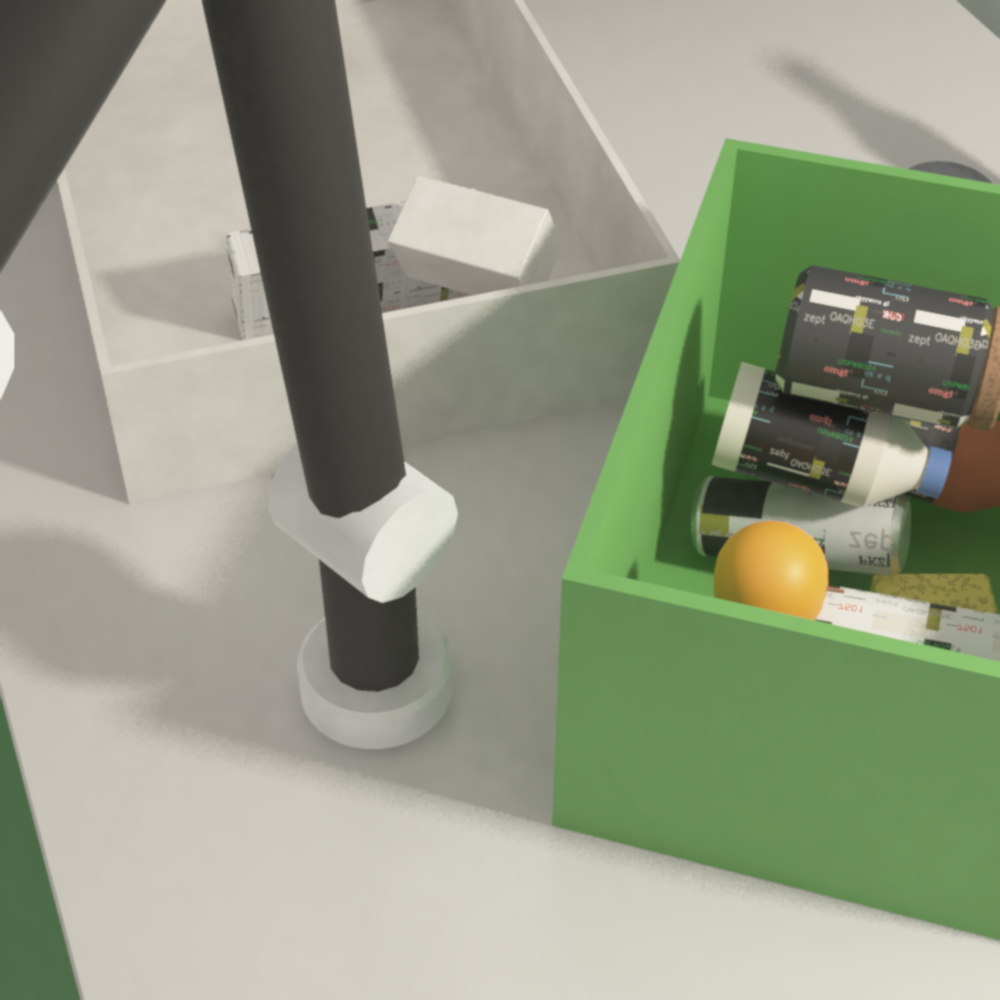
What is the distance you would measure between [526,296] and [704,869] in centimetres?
40.7

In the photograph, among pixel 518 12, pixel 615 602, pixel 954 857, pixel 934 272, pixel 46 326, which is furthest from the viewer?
pixel 518 12

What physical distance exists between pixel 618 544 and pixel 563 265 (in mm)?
465

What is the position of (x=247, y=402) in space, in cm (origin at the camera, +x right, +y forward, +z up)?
(-17.0, 119.2, 6.6)

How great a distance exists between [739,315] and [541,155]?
32.2 cm

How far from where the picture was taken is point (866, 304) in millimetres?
1017

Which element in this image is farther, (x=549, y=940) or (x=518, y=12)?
(x=518, y=12)

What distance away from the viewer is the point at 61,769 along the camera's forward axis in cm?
107.0

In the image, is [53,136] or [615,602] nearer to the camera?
[53,136]

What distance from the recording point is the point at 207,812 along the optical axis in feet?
3.442

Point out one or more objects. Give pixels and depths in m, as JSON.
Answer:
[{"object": "box", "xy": [473, 239], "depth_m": 1.224}, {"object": "can", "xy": [821, 517], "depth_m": 1.115}]

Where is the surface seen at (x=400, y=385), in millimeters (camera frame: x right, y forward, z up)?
(-69, 1223, 79)

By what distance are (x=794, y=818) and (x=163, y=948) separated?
0.358 metres

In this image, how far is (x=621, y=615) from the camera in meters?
0.890

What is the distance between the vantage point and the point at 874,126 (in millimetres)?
1546

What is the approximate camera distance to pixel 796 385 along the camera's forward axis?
1.039m

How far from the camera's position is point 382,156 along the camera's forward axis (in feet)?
4.944

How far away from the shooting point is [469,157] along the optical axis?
1.506m
